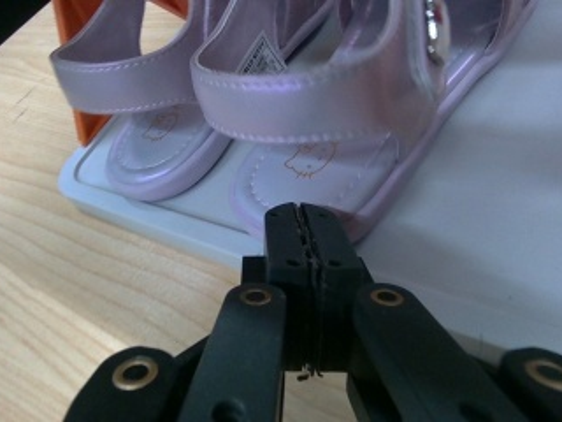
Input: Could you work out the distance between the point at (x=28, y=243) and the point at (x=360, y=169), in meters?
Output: 0.17 m.
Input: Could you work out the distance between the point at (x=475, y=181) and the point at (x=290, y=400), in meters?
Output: 0.08 m.
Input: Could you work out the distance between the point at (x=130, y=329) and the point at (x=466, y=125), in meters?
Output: 0.14 m.
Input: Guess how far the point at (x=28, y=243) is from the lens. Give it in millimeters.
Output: 185 mm.
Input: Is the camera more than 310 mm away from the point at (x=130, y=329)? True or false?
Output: False.
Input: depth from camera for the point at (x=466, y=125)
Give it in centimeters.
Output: 13 cm.
